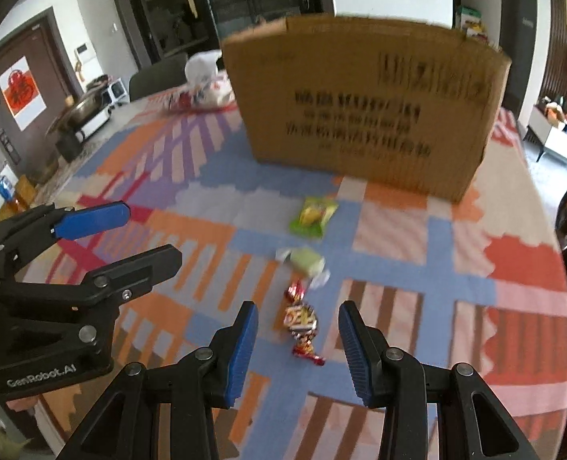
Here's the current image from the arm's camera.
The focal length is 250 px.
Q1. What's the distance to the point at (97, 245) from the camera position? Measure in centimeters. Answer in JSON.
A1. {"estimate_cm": 26.3}

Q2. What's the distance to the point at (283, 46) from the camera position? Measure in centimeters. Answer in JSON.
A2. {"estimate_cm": 15.1}

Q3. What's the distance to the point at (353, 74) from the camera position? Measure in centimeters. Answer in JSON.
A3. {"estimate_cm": 15.0}

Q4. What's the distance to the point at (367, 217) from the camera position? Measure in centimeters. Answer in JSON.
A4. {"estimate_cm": 20.8}

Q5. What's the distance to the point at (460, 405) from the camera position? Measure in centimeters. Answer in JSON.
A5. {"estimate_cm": 4.4}

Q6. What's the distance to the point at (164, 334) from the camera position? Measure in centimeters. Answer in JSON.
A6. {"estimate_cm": 17.4}

